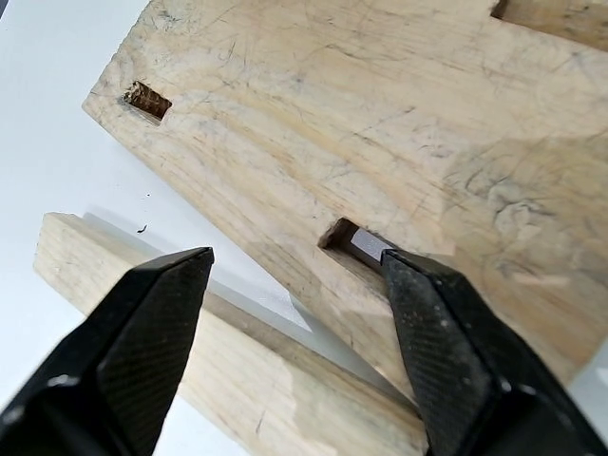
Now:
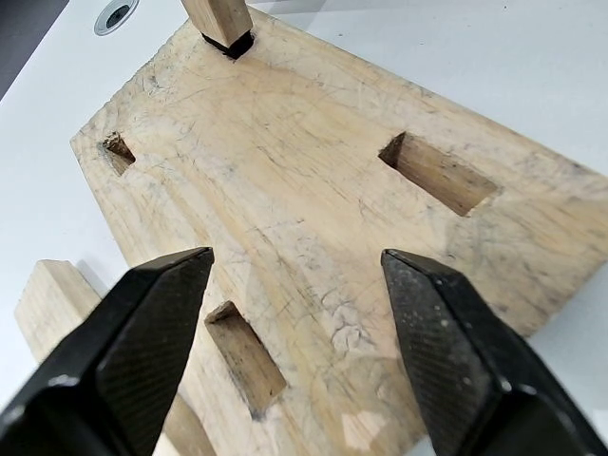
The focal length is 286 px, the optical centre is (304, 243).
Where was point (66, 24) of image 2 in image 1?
out of view
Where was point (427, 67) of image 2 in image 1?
out of view
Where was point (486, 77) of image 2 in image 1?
out of view
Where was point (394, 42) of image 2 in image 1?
out of view
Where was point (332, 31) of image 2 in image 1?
out of view
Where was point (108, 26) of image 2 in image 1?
out of view
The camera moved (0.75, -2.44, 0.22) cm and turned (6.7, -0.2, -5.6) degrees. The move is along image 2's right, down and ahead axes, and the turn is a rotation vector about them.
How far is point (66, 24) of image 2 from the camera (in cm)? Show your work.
Match in image 1: out of view, so can't triangulate
Estimated depth ≈ 31.9 cm
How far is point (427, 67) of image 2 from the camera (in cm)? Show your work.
Match in image 1: out of view, so can't triangulate
Estimated depth ≈ 14.3 cm
